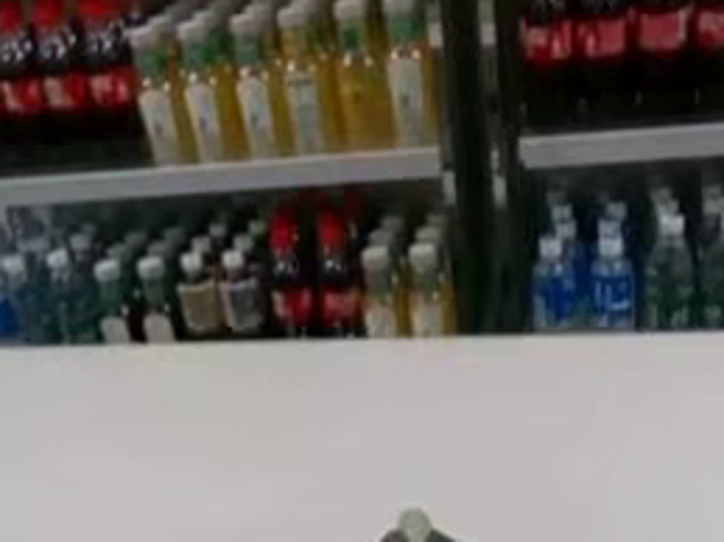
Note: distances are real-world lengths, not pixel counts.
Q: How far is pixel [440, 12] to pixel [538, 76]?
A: About 0.18 m, straight-line.
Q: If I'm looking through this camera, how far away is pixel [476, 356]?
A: The camera is 0.57 m from pixel [476, 356].
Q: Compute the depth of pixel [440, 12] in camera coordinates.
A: It's roughly 1.13 m from the lens.
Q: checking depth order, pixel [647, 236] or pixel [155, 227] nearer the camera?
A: Going with pixel [647, 236].
